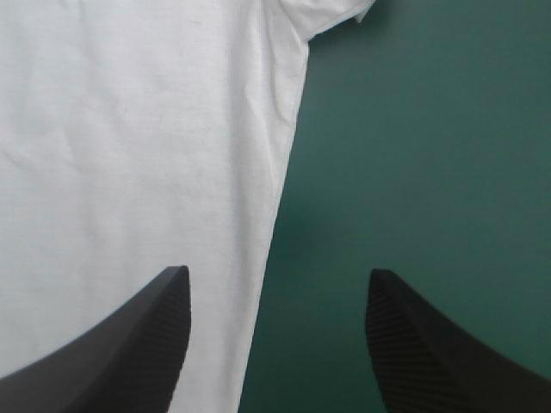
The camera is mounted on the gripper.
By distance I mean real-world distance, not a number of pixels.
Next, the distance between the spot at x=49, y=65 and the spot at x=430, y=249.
21.7 centimetres

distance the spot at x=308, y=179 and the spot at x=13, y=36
16.3 centimetres

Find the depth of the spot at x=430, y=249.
22.9 centimetres

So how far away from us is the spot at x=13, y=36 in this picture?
21.2 centimetres

